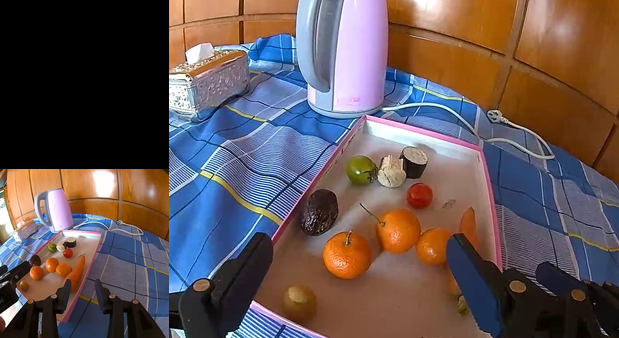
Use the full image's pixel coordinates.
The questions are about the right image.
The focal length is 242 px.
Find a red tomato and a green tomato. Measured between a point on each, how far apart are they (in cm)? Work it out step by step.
Red tomato: at (420, 195), depth ≈ 24.7 cm
Green tomato: at (361, 170), depth ≈ 25.6 cm
Difference across the image ≈ 6.7 cm
Depth difference = 25.6 − 24.7 = 0.9 cm
Distance = √(difference across the image² + depth difference²) = √(6.7² + 0.9²) = 6.8 cm
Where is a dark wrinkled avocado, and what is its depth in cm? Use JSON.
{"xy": [320, 212], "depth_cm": 19.2}
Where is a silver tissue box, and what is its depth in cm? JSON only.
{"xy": [208, 84], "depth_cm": 35.7}
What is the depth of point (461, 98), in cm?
50.3
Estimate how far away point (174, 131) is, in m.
0.33
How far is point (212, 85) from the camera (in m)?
0.37
